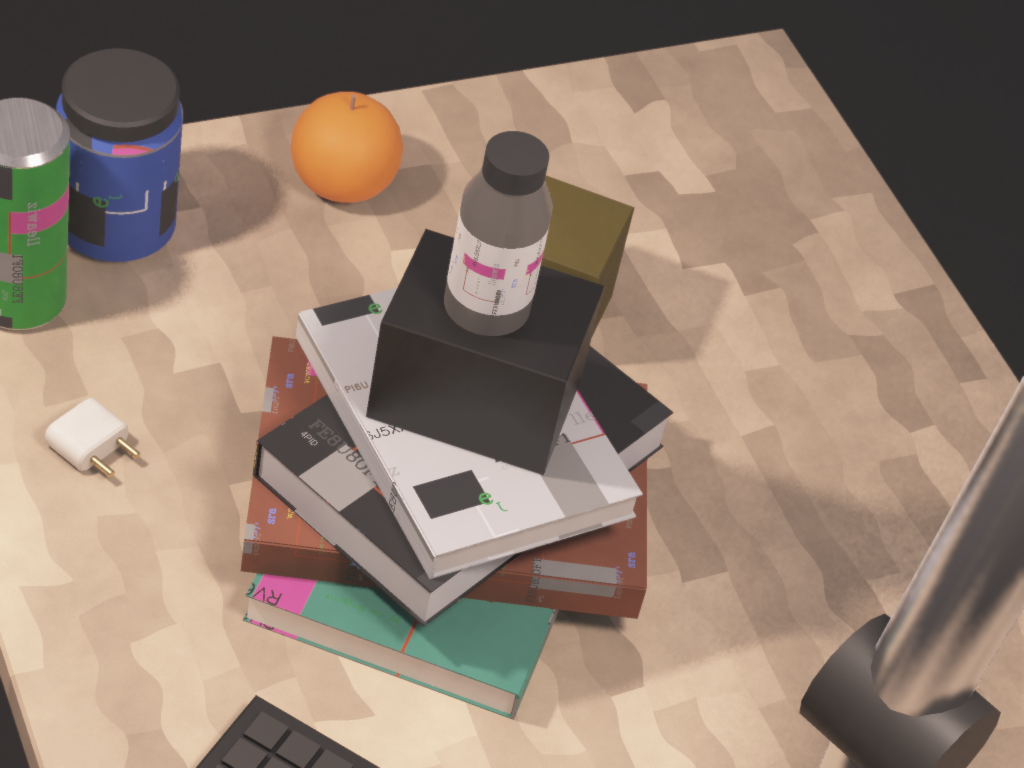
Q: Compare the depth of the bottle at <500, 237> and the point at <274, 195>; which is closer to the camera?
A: the bottle at <500, 237>
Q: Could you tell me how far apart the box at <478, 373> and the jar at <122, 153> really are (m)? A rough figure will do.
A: roughly 0.3 m
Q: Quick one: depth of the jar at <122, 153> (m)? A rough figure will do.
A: roughly 1.4 m
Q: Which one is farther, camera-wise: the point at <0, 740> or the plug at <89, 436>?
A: the point at <0, 740>
